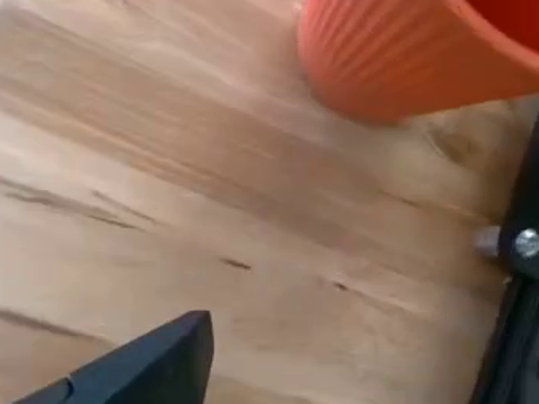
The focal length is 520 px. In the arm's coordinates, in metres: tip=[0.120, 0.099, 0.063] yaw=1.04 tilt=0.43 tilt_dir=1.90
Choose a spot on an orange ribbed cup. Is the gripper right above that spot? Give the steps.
Orange ribbed cup: pixel (393, 35)
Spot straight below the gripper: (306, 286)
Gap right in the image ≈ 0.000 m
Gap up in the image ≈ 0.061 m
Image right, in the arm's axes = (cos(yaw), sin(yaw)) = (cos(1.04), sin(1.04)) = (0.506, 0.862)
Image up, in the arm's axes = (-sin(yaw), cos(yaw)) = (-0.862, 0.506)
Move = gap right * image right + gap up * image up = 0.000 * (0.506, 0.862) + 0.061 * (-0.862, 0.506) = (-0.053, 0.031) m
Target = tip + move = (0.120, 0.099) + (-0.053, 0.031) = (0.067, 0.130) m
Length of the move = sqrt((-0.053)^2 + 0.031^2) = 0.061 m
Lined up (within 0.02 m)? 0.061 >= 0.02, so no
